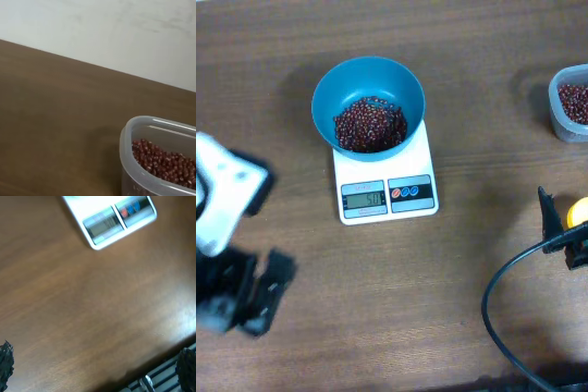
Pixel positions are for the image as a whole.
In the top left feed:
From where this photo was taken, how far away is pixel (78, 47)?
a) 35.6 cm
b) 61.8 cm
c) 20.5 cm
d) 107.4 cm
b

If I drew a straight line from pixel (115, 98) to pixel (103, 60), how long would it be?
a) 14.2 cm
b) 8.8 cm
a

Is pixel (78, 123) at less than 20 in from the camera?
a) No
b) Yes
b

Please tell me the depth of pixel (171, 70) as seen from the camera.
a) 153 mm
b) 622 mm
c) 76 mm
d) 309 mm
b

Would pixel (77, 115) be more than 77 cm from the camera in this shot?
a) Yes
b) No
b

